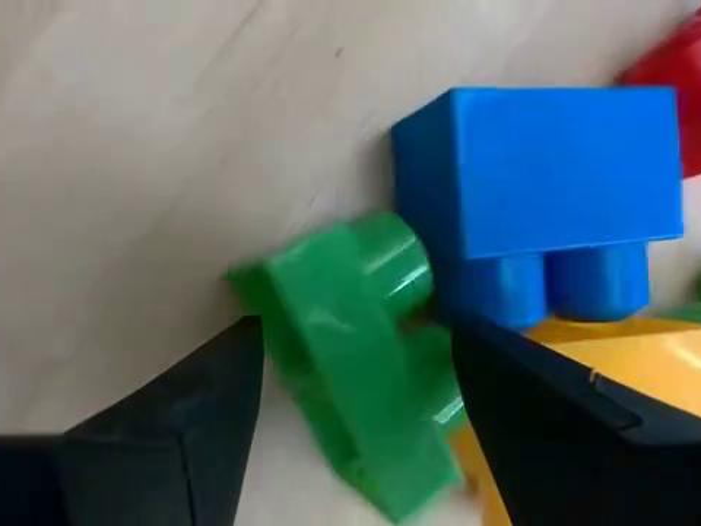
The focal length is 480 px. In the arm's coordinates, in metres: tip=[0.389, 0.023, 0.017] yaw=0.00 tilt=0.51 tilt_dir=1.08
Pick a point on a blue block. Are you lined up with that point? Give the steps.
Blue block: at (538, 168)
Where the gripper would land: (353, 343)
Gap right in the picture ≈ 0.040 m
Gap up in the picture ≈ 0.040 m
Picture right, in the arm's axes = (cos(yaw), sin(yaw)) = (cos(0.00), sin(0.00)) = (1.000, 0.000)
Picture up, in the arm's axes = (-sin(yaw), cos(yaw)) = (0.000, 1.000)
Move = gap right × picture right + gap up × picture up = 0.040 × (1.000, 0.000) + 0.040 × (0.000, 1.000) = (0.040, 0.040) m
Goal = tip + move = (0.389, 0.023) + (0.040, 0.040) = (0.429, 0.063) m
Length of the move = √(0.040² + 0.040²) = 0.057 m
Lined up (within 0.02 m)? 0.057 ≥ 0.02, so no
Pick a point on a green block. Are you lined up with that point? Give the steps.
Green block: at (333, 291)
Where the gripper would land: (353, 343)
Gap right in the picture ≈ -0.008 m
Gap up in the picture ≈ 0.012 m
Picture right, in the arm's axes = (cos(yaw), sin(yaw)) = (cos(0.00), sin(0.00)) = (1.000, 0.000)
Picture up, in the arm's axes = (-sin(yaw), cos(yaw)) = (0.000, 1.000)
Move = gap right × picture right + gap up × picture up = -0.008 × (1.000, 0.000) + 0.012 × (0.000, 1.000) = (-0.008, 0.012) m
Goal = tip + move = (0.389, 0.023) + (-0.008, 0.012) = (0.381, 0.035) m
Length of the move = √((-0.008)² + 0.012²) = 0.014 m
Lined up (within 0.02 m)? 0.014 < 0.02, so yes
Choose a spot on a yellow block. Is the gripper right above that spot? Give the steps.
Yellow block: at (662, 357)
Where the gripper would land: (353, 343)
Gap right in the picture ≈ 0.077 m
Gap up in the picture ≈ -0.003 m
Picture right, in the arm's axes = (cos(yaw), sin(yaw)) = (cos(0.00), sin(0.00)) = (1.000, 0.000)
Picture up, in the arm's axes = (-sin(yaw), cos(yaw)) = (0.000, 1.000)
Move = gap right × picture right + gap up × picture up = 0.077 × (1.000, 0.000) + (-0.003) × (0.000, 1.000) = (0.077, -0.003) m
Goal = tip + move = (0.389, 0.023) + (0.077, -0.003) = (0.466, 0.020) m
Length of the move = √(0.077² + (-0.003)²) = 0.077 m
Lined up (within 0.02 m)? 0.077 ≥ 0.02, so no
